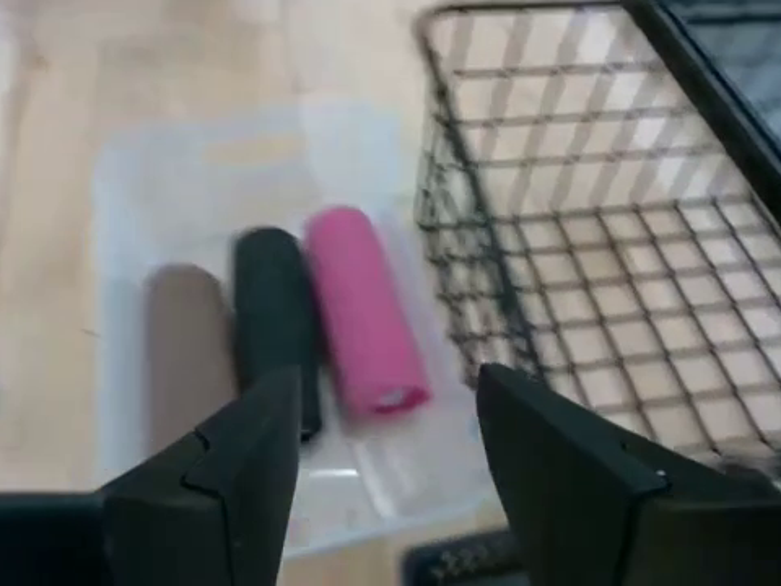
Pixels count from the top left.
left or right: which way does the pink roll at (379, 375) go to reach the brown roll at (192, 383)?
left
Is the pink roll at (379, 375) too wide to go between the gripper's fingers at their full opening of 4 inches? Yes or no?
No
